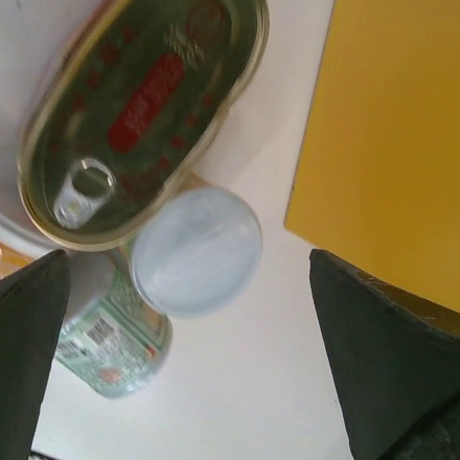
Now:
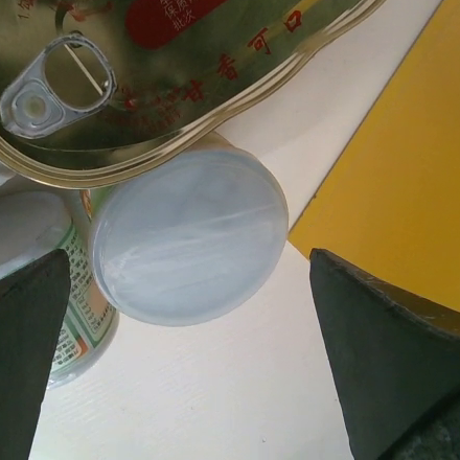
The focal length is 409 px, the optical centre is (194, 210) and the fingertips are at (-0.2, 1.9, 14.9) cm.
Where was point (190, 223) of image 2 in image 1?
[191, 242]
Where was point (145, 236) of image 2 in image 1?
[164, 260]
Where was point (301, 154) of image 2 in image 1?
[268, 161]
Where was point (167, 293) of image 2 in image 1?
[193, 292]
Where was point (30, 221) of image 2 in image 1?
[89, 275]
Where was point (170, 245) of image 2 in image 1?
[183, 260]
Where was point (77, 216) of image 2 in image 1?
[119, 263]
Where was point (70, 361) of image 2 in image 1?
[147, 364]
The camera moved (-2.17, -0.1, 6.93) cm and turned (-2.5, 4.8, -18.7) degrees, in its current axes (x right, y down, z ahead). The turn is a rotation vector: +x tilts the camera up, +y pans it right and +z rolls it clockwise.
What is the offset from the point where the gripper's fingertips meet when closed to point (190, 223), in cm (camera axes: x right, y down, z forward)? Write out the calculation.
In image 1: (191, 242)
Lens distortion: small
With the camera's turn undone = (191, 242) rotated by (2.5, -4.8, 18.7) degrees = (150, 216)
Parallax in x = 150 - 190 = -40 px
Pixels from centre = 150 - 194 = -44 px
Depth = (focal length × move right - pixels from centre × move ahead) / parallax = (409 × (-2.17) - (-44) × 6.93) / (-40) = (-887.53 - (-304.92)) / (-40) = -582.61 / (-40) = 14.6 cm
Right of the camera = (x - centre x) × depth / focal length = (190 - 194) × 14.6 / 409 = -0.1 cm
Down from the camera = (y - centre y) × depth / focal length = (223 - 210) × 14.6 / 409 = 0.5 cm
From the fingertips = (right, down, depth) - fingertips = (-0.1, 0.5, 14.6) - (-0.2, 1.9, 14.9) = (0.1, -1.4, -0.3) cm
Would closing now pinch that exact spot? maybe
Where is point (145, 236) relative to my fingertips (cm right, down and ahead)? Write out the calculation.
In image 1: (164, 260)
Lens distortion: small
With the camera's turn undone = (164, 260) rotated by (2.5, -4.8, 18.7) degrees = (118, 225)
Parallax in x = 118 - 145 = -27 px
Pixels from centre = 118 - 194 = -76 px
Depth = (focal length × move right - pixels from centre × move ahead) / parallax = (409 × (-2.17) - (-76) × 6.93) / (-27) = (-887.53 - (-526.68)) / (-27) = -360.85 / (-27) = 13.4 cm
Right of the camera = (x - centre x) × depth / focal length = (145 - 194) × 13.4 / 409 = -1.6 cm
Down from the camera = (y - centre y) × depth / focal length = (236 - 210) × 13.4 / 409 = 0.9 cm
From the fingertips = (right, down, depth) - fingertips = (-1.6, 0.9, 13.4) - (-0.2, 1.9, 14.9) = (-1.4, -1.0, -1.5) cm
Would closing now pinch that exact spot? no
